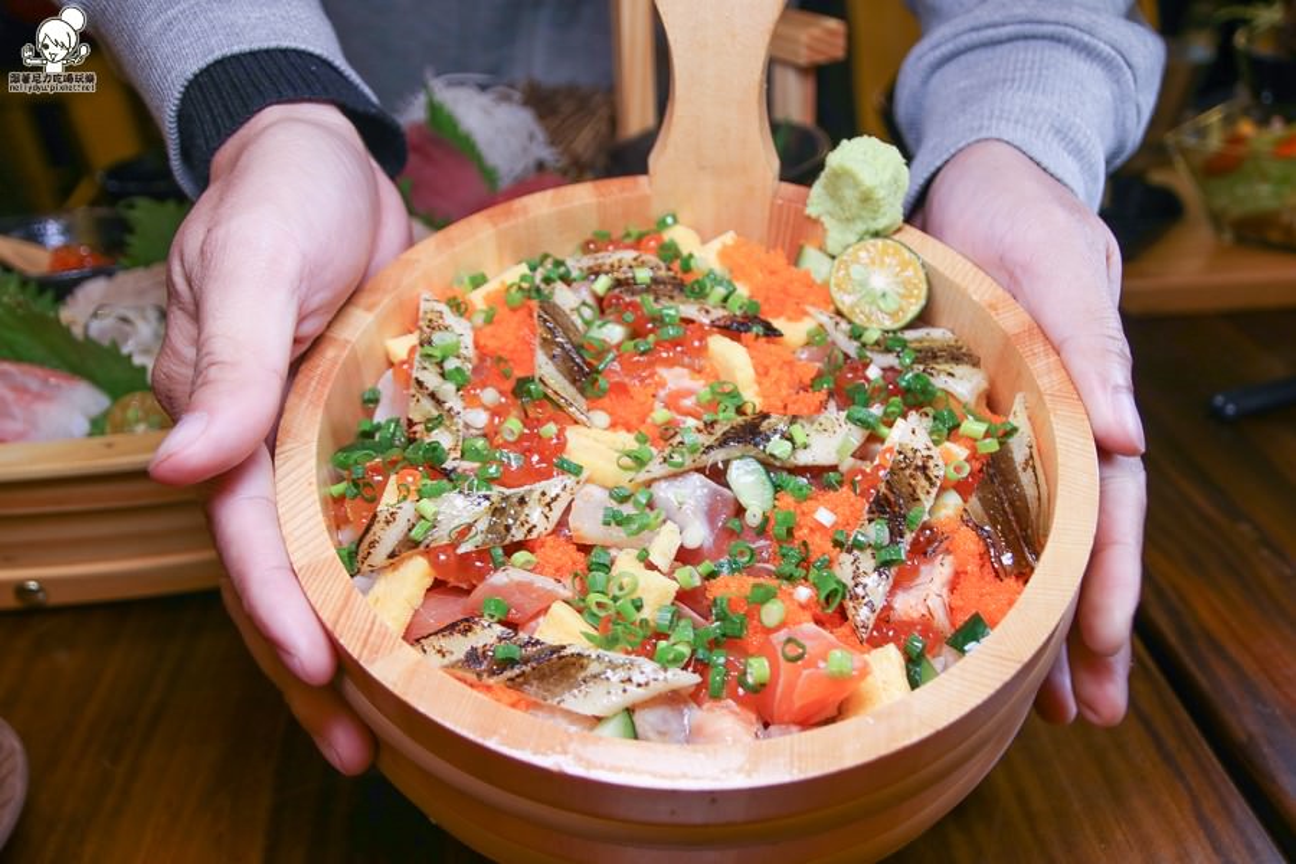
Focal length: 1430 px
Which is nearer in depth, the red sashimi piece near (805,676) or the citrus slice near (879,284)? the red sashimi piece
How far does the seared fish slice near (552,667) extend at its longest in millimetres? A rough figure will do. 71 mm
Test: the wooden bucket rim near (684,758) width greater than 300 mm? (yes/no) no
Width across the red sashimi piece near (805,676), please. I need it in millimetres. A rough figure will do. 27 mm
The citrus slice near (879,284) less wide than 56 mm? (yes/no) yes
